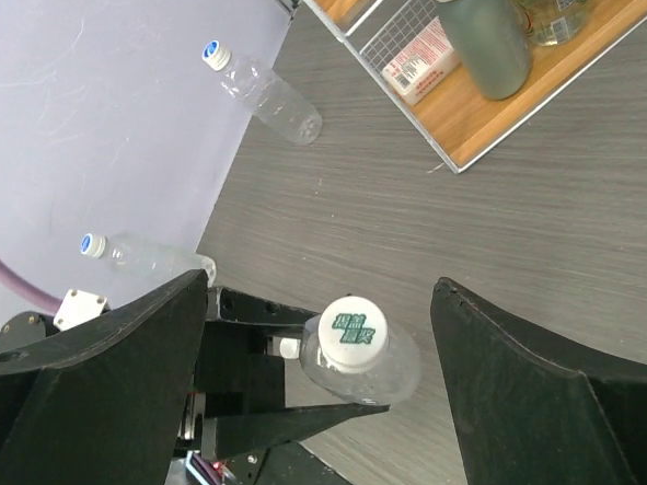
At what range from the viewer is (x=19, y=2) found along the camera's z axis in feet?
1.906

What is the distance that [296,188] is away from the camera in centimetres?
67.2

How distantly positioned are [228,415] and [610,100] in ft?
1.488

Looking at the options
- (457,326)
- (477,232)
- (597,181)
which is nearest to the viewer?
(457,326)

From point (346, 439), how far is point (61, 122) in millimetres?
610

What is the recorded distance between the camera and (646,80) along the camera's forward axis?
406 millimetres

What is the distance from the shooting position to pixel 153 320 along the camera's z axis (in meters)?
0.106

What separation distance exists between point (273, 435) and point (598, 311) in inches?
11.87

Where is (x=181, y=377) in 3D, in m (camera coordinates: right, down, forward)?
(-0.042, 0.040, 0.126)

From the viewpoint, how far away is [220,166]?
2.798ft

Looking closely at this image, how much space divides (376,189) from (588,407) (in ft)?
1.707

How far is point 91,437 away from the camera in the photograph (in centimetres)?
7.9

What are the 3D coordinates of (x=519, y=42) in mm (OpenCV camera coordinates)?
(201, -206, 431)

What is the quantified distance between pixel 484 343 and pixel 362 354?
8.8 centimetres

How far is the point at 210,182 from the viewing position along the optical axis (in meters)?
0.846

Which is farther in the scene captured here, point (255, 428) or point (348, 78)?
point (348, 78)

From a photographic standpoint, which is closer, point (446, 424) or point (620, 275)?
point (620, 275)

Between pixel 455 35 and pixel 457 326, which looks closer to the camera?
pixel 457 326

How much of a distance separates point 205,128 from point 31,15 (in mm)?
306

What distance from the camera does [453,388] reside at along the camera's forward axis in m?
0.123

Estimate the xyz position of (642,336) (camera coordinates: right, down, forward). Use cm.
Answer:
(26.2, 7.7, 34.9)

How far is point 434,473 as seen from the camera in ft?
1.363

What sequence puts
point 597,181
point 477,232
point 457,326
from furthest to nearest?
point 477,232, point 597,181, point 457,326
